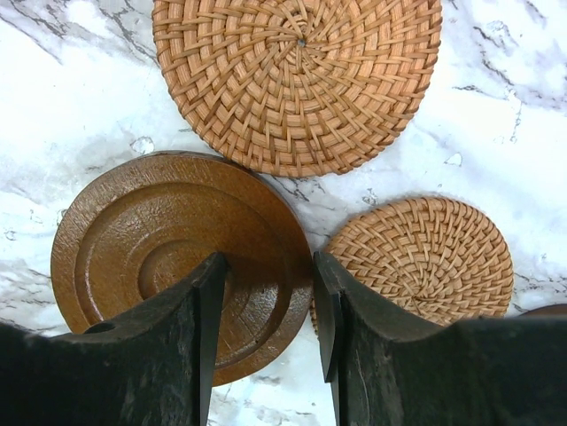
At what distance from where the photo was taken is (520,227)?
0.541ft

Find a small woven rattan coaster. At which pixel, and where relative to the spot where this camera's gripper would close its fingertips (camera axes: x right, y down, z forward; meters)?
(416, 257), offset (0.067, 0.001, 0.010)

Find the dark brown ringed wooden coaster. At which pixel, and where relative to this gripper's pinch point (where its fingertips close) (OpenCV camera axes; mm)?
[134, 257], offset (-56, 0, -4)

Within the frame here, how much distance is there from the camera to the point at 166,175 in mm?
133

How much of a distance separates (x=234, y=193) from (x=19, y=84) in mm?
90

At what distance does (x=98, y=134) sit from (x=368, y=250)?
123 millimetres

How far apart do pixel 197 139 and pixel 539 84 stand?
0.146 meters

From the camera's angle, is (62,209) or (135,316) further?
(62,209)

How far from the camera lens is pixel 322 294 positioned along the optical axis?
10.8 cm

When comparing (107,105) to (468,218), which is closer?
(107,105)

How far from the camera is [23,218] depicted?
14.4cm

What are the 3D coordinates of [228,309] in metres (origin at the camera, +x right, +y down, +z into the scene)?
(-0.025, 0.042, 0.154)

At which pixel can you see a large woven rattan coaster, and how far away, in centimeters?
(297, 80), 13.4 centimeters

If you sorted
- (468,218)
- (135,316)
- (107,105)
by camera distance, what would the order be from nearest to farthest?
(135,316) → (107,105) → (468,218)

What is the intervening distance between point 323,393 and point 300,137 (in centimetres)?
13.5

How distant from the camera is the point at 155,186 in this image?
13.6 centimetres

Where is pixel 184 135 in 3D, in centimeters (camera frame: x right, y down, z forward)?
(-4.0, -3.2, 14.0)

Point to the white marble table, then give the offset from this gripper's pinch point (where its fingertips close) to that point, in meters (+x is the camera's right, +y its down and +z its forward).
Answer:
[53,106], offset (-0.082, -0.060, -0.017)

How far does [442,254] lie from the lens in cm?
15.9

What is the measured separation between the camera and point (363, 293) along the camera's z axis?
0.096 meters

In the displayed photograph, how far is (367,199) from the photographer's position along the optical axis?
0.507ft
